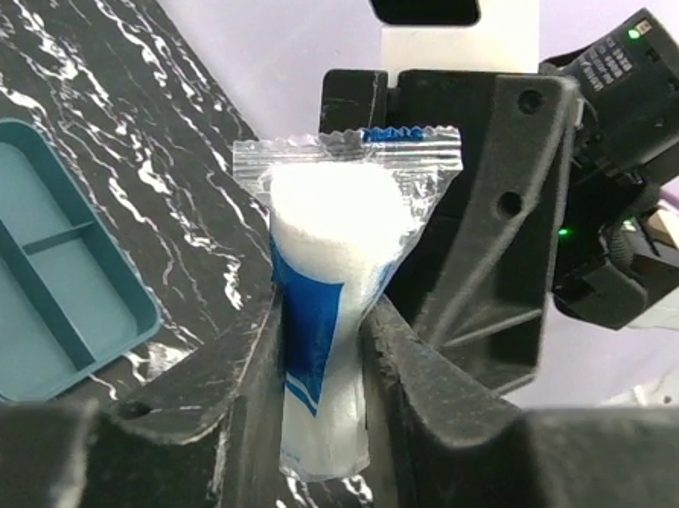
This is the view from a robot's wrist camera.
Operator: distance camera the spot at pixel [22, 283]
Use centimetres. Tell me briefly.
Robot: Seen from the camera, the spot at pixel [22, 283] lies at a depth of 44.1 centimetres.
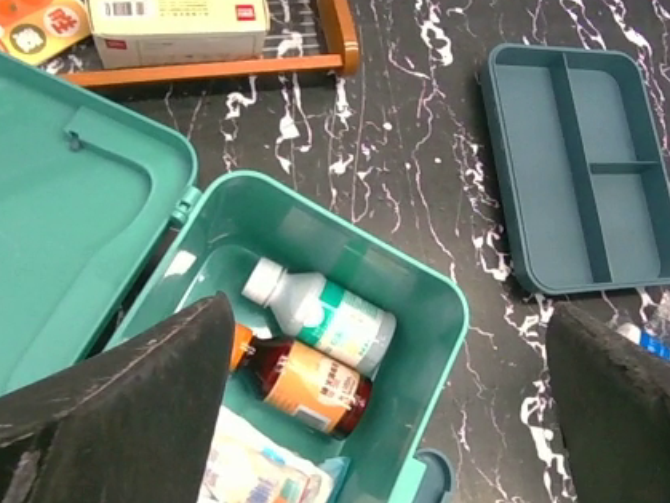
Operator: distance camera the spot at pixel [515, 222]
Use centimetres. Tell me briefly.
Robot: Seen from the camera, the spot at pixel [515, 222] lies at a depth of 47.6 centimetres.
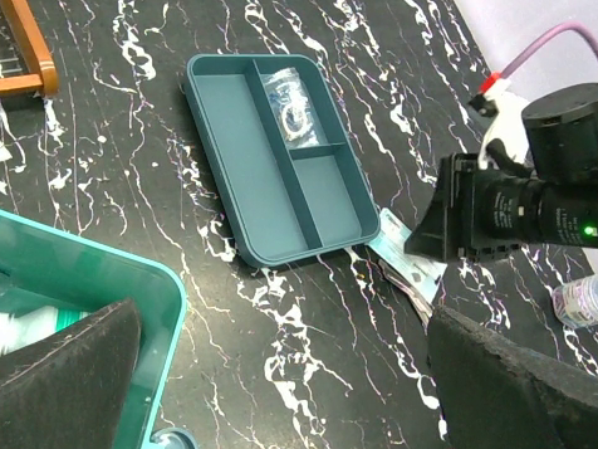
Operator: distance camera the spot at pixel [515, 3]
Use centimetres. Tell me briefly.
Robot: Seen from the camera, the spot at pixel [515, 3] lies at a depth of 76.8 centimetres.
